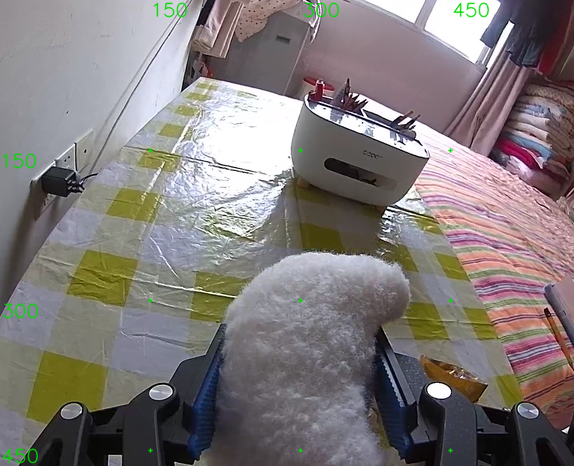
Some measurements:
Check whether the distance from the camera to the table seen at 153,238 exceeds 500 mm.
No
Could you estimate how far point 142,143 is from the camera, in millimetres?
About 440 mm
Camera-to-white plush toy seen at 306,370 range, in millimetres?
About 82 mm
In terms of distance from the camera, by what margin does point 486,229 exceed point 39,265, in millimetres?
About 396 mm
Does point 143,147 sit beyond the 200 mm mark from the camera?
Yes
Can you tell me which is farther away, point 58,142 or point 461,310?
Point 58,142
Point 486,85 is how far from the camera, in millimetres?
About 2193 mm
